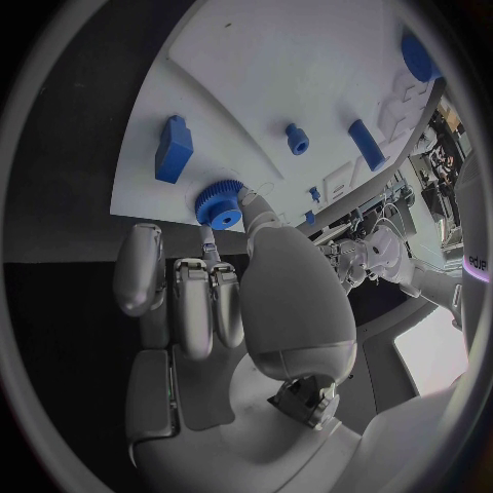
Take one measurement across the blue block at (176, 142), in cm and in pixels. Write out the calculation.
Actual size ≈ 3.0 cm
Opposite edges: (166, 182), (183, 118)
Apparent size = √((183 − 166)² + (182 − 118)²) = 66 px
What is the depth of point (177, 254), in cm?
23.7
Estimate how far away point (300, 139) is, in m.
0.071
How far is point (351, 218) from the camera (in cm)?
129.5
